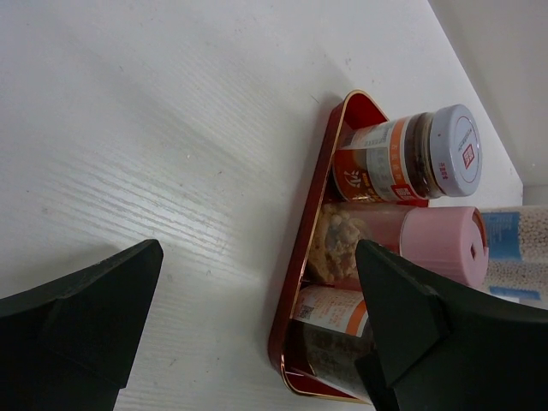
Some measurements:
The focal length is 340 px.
Are my fingertips within 0.09 metres of the red tray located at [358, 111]?
no
